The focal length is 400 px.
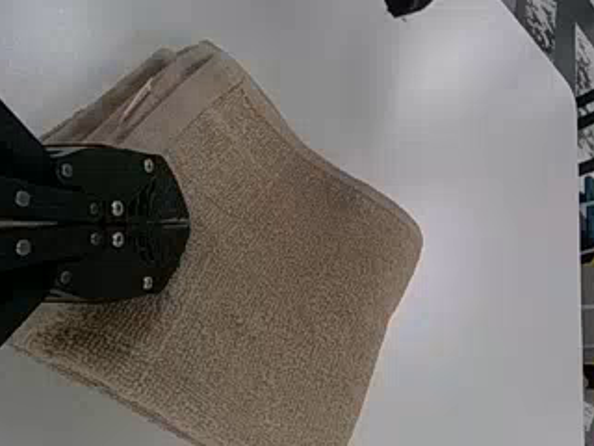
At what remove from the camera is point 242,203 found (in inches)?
9.15

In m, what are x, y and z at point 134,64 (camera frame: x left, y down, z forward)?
(0.095, -0.093, 0.241)

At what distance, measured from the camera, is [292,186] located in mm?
251

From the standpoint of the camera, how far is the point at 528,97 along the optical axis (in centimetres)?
53.6

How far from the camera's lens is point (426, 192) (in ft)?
1.17

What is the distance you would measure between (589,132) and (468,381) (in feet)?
11.20

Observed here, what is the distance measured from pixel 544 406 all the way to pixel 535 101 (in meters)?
0.41

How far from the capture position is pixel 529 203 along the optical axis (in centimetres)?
45.6

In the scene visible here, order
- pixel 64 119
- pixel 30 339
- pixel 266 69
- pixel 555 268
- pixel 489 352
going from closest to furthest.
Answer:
pixel 30 339 < pixel 64 119 < pixel 266 69 < pixel 489 352 < pixel 555 268

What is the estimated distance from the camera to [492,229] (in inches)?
15.71

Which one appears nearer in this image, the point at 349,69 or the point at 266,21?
the point at 266,21

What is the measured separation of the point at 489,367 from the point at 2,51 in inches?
15.60

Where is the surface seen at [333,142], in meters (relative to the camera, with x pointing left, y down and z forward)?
(-0.028, -0.063, 0.311)

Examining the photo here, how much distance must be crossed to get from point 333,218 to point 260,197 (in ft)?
0.16

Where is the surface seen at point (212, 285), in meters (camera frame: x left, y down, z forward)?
(0.043, 0.032, 0.210)

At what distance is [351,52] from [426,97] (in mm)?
97

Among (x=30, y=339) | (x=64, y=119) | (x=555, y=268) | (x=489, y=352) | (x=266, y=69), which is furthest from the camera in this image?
(x=555, y=268)

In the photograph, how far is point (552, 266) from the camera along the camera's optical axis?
0.44 m

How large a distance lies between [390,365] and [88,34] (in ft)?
0.92

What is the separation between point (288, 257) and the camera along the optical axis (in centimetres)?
23.6

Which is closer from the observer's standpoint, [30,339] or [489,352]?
[30,339]

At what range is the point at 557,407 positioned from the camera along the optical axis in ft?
1.22

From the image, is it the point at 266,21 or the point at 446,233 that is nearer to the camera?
the point at 266,21
